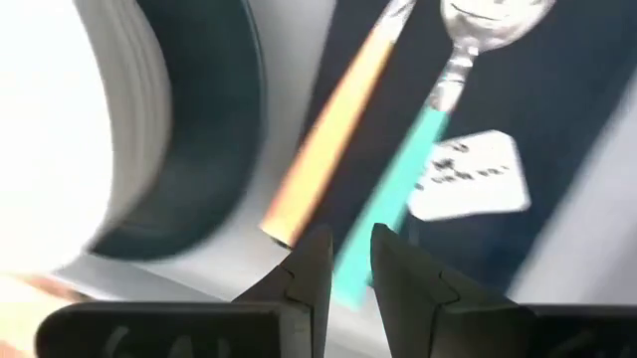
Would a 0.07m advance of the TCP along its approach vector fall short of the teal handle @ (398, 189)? No.
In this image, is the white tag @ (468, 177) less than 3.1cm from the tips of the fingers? No.
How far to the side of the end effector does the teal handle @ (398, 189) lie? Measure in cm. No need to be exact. Maybe 3cm to the right.
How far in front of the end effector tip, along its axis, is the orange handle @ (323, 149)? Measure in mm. That'd be 59mm.
